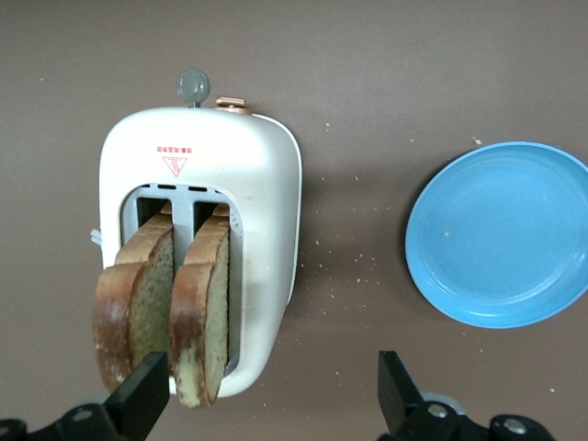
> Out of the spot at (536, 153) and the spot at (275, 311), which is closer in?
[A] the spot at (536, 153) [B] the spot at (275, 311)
B
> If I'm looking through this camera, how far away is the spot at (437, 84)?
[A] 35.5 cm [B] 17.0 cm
A
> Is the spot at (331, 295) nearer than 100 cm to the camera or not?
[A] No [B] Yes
B
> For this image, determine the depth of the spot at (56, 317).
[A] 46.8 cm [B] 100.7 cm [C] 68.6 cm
A
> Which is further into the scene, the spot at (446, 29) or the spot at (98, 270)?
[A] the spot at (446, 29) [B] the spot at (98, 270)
B
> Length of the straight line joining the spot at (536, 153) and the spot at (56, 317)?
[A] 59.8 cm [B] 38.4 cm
A
